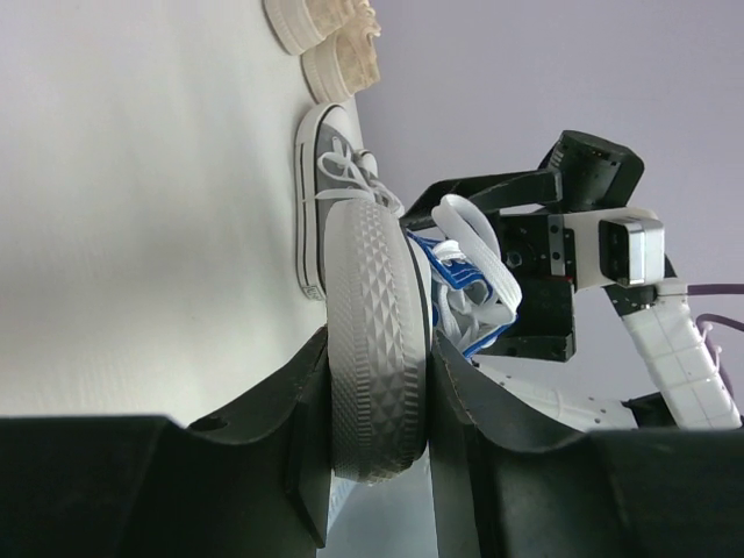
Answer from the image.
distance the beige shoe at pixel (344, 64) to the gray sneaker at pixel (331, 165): 15 centimetres.
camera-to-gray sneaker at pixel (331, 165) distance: 52 centimetres.
